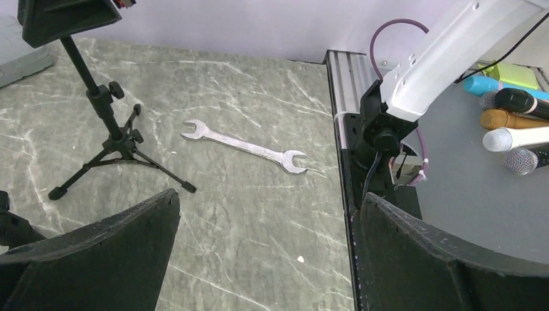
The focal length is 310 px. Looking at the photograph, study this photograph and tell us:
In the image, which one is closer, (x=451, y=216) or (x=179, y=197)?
(x=179, y=197)

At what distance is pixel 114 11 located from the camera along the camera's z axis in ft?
0.883

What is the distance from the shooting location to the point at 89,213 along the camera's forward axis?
0.439m

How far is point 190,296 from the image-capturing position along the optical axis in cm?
39.5

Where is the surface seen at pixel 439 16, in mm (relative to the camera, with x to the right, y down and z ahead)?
(343, -289, 630)

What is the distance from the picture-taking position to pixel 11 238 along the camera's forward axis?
24.9cm

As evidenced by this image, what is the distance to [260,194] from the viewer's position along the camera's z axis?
1.599 ft

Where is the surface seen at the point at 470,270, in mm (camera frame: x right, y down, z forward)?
(41, 24, 61)

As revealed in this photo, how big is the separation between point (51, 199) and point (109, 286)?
17.47 inches

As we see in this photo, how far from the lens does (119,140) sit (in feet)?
1.423

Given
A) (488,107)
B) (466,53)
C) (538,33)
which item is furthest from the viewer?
(538,33)

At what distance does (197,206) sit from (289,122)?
23.1cm

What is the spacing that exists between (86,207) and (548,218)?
0.765 m

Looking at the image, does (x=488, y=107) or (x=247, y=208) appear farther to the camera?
(x=488, y=107)

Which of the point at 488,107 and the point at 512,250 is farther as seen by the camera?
the point at 488,107

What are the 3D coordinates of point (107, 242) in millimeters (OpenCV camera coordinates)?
(-48, 25, 89)

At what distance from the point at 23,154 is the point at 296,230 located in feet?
1.422

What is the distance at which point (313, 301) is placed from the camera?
1.344ft

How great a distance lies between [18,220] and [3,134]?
1.099 feet

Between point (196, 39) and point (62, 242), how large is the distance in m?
0.662

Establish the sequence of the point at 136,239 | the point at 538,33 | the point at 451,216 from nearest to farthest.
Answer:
the point at 136,239 < the point at 451,216 < the point at 538,33

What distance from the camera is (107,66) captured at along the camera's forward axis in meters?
0.597

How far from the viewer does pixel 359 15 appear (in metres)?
0.634
